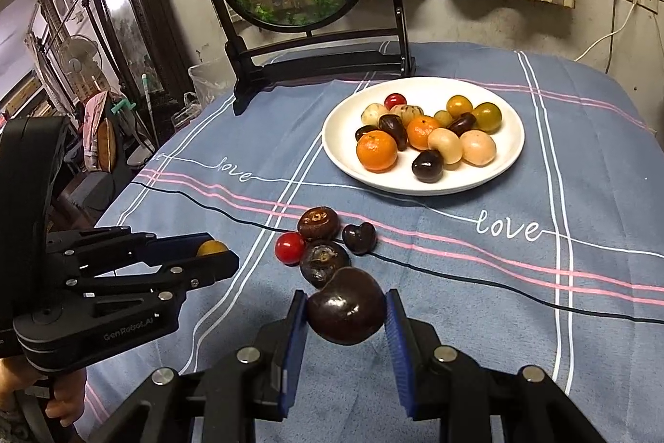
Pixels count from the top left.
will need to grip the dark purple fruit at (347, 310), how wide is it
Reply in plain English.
My estimate is 31 mm.
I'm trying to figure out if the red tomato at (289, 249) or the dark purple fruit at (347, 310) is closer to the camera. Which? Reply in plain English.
The dark purple fruit is nearer.
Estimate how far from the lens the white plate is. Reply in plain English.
It's about 414 mm away.
